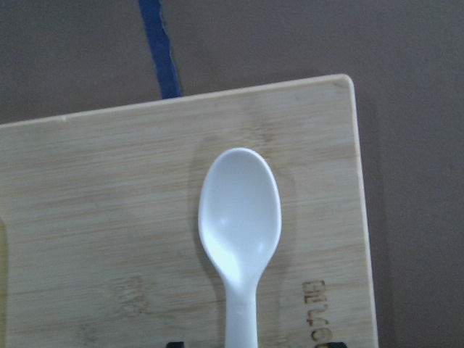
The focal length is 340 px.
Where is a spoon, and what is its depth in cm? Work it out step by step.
Location: (239, 232)
Endpoints: (203, 247), (276, 247)
Size in pixels = 276 − 203 = 73 px
Real size ≈ 3.0 cm
Depth = focal length × real size / size in pixels = 340 × 3.0 / 73 = 14.0 cm
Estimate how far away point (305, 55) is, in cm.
14.8
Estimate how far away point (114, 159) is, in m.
0.141
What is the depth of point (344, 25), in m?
0.147
